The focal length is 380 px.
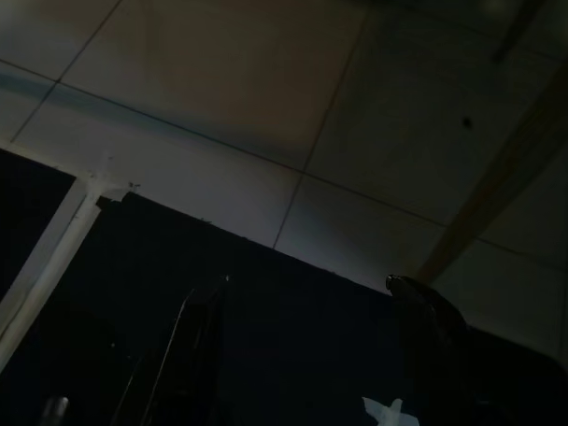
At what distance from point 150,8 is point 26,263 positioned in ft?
2.334

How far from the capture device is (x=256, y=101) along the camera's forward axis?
92.9 cm

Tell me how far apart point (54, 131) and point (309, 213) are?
607 mm

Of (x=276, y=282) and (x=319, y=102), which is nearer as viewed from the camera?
(x=276, y=282)

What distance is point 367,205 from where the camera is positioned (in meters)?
0.867

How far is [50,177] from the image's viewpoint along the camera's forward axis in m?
0.807

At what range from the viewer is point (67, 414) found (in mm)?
656

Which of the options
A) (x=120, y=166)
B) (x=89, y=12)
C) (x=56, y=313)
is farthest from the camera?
(x=89, y=12)

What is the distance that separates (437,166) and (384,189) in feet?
0.491

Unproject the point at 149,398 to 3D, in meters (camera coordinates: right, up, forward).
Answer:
(-0.024, -0.033, 0.067)

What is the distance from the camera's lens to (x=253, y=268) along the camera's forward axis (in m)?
0.783

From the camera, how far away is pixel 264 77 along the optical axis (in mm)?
954

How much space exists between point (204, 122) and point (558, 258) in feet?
2.846

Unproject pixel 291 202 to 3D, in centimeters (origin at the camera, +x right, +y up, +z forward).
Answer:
(1.6, 2.4, 84.9)

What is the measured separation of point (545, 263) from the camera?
0.853m

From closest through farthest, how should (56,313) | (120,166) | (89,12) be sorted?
1. (56,313)
2. (120,166)
3. (89,12)

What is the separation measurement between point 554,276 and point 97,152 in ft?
3.453

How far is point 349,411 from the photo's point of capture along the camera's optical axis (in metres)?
0.702

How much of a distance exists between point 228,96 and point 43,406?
73.4 centimetres

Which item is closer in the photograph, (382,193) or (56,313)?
(56,313)

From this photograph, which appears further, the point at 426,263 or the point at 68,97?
the point at 68,97

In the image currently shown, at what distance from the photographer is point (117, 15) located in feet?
3.213

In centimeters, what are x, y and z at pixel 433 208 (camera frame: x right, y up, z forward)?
(34.6, 1.0, 87.7)
